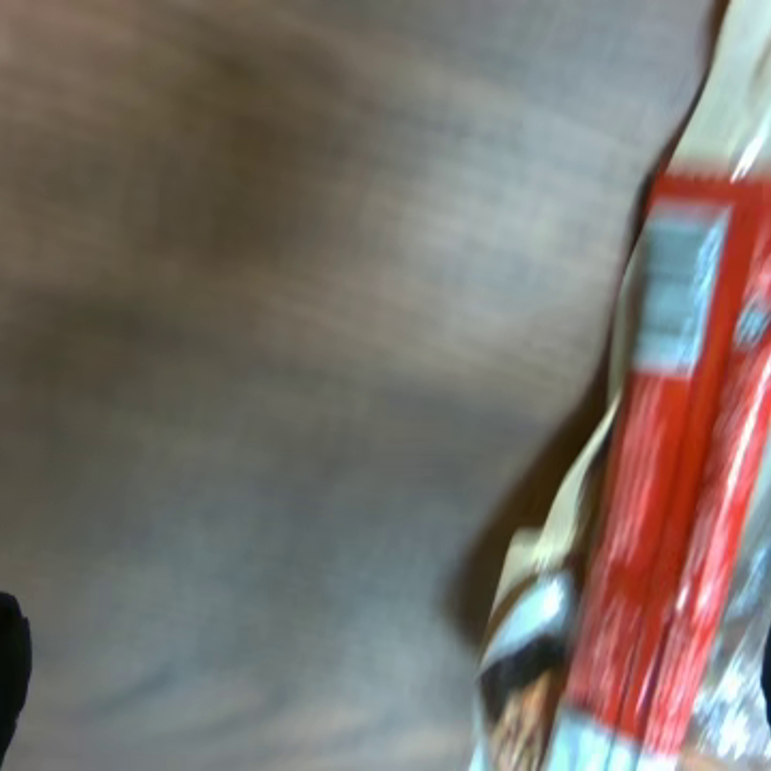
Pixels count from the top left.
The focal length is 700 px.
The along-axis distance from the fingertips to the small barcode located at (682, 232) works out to 7.5 cm.
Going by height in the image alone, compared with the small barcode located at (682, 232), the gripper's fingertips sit lower.
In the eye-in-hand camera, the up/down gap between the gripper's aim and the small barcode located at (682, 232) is 3.7 cm up.
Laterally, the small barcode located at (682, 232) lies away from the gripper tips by 6.3 cm right.
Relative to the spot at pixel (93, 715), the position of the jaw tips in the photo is higher.
